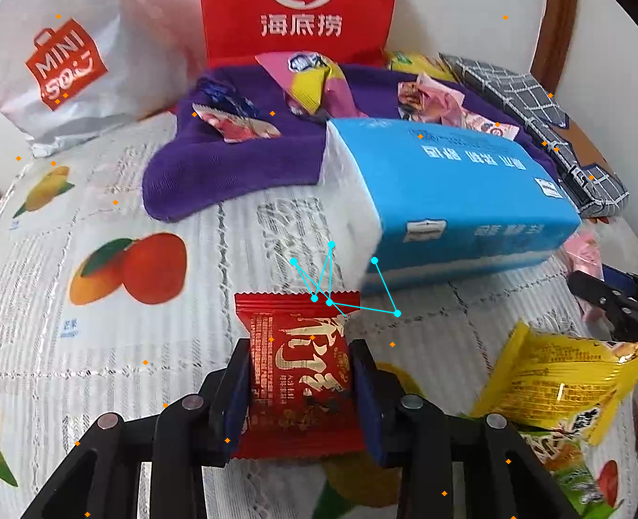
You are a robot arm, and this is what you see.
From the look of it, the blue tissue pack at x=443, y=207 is 11cm from the camera.
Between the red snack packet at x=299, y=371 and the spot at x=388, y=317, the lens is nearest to the red snack packet at x=299, y=371.
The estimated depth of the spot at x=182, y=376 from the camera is 11cm.
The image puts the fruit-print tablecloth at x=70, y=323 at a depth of 12cm.
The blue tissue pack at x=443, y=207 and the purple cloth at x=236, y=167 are 12cm apart.
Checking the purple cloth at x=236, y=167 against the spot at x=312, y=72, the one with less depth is the purple cloth at x=236, y=167.
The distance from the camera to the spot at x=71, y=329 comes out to 12cm.
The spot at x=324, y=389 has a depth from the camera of 9cm.
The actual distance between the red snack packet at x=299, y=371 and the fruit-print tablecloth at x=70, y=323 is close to 14cm.
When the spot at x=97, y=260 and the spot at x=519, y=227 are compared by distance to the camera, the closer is the spot at x=519, y=227.
